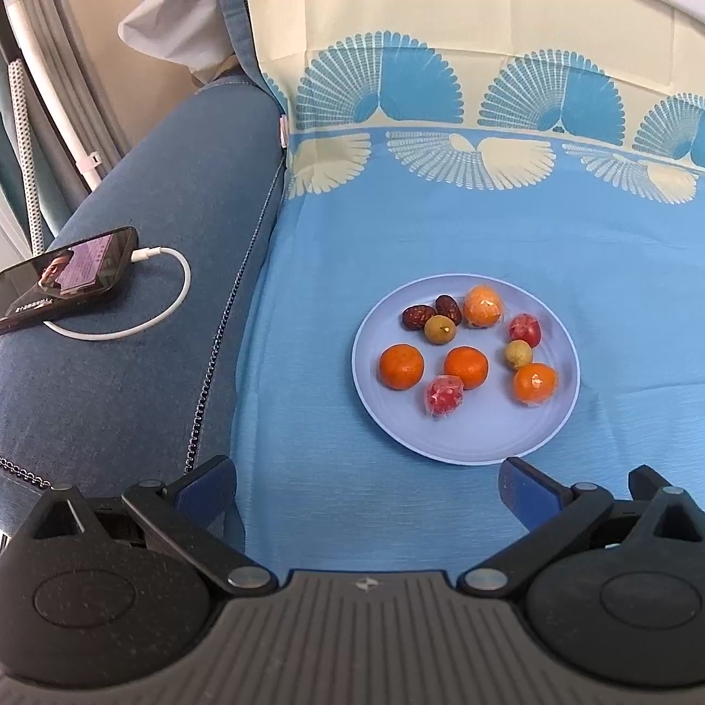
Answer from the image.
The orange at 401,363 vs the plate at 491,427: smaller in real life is the orange.
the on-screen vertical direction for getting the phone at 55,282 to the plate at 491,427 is down
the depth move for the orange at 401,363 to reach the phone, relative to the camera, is closer
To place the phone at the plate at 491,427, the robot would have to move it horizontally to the right in the image.
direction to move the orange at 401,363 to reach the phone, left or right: left
